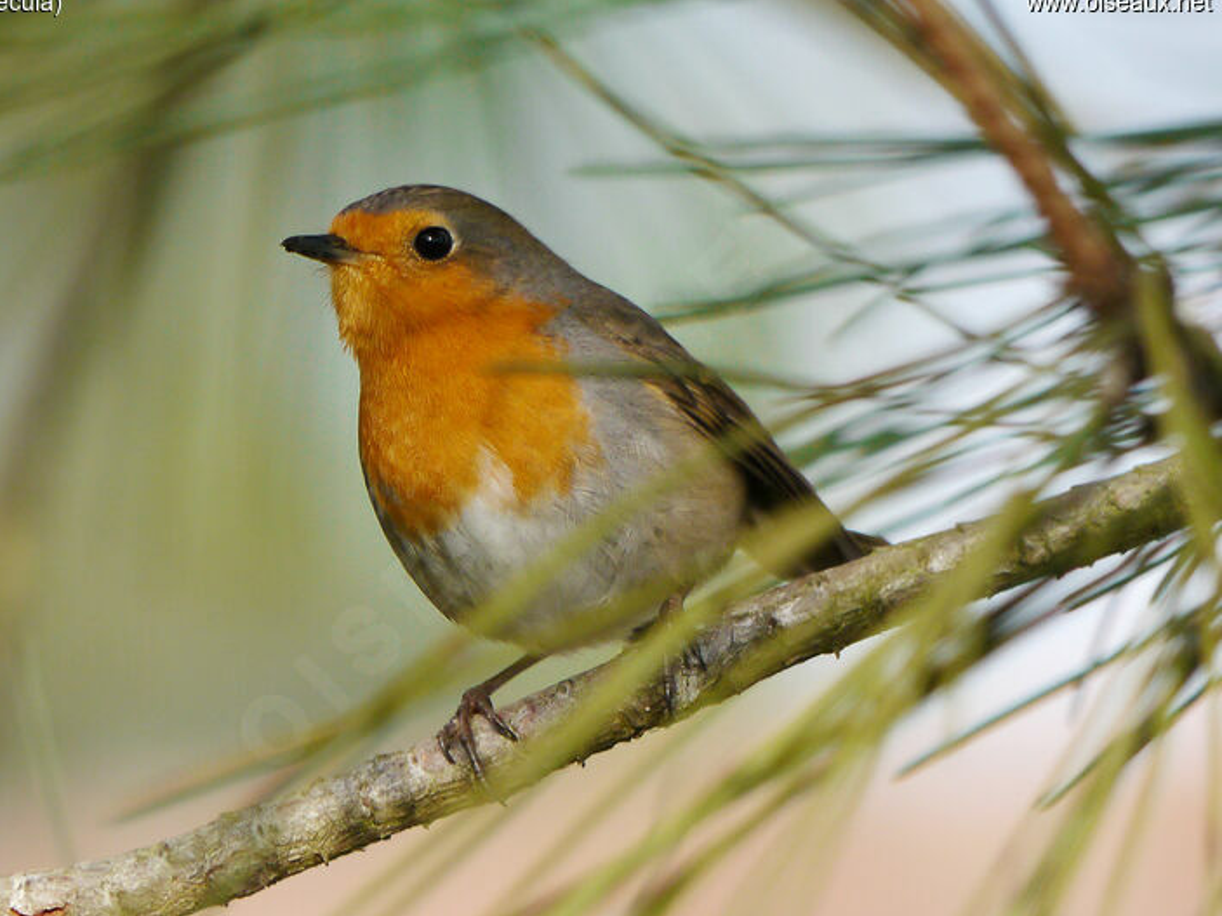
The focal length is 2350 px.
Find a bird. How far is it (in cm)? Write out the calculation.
Location: (537, 435)
Edge pixels: (334, 221), (689, 586)
Span in the image = √((689 − 334)² + (586 − 221)²) = 509 px
Actual span ≈ 8.8 cm
Depth = focal length × actual span ÷ span in the image = 2350 × 8.8 ÷ 509 = 40.6 cm
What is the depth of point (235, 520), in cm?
35.1
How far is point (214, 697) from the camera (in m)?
0.379
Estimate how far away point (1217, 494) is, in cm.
23.9
